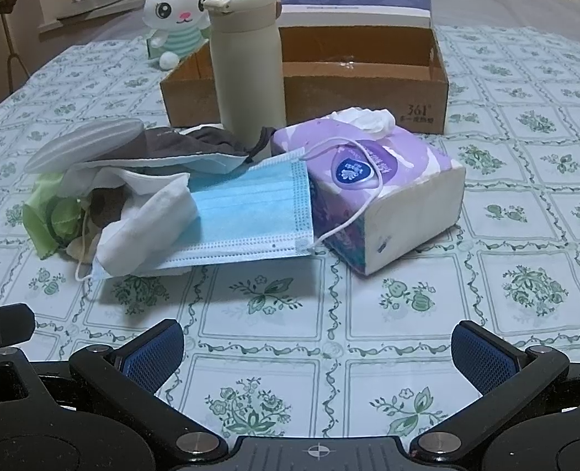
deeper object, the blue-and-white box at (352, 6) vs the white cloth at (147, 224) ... the blue-and-white box
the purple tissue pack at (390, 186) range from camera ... 0.260 metres
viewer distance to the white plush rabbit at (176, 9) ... 0.608 metres
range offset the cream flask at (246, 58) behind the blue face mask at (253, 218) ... 0.058 metres
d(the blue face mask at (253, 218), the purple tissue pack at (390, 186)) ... 0.095 metres
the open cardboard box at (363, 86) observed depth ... 0.412 metres
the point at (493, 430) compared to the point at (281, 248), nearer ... the point at (493, 430)
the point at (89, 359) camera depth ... 0.090 metres
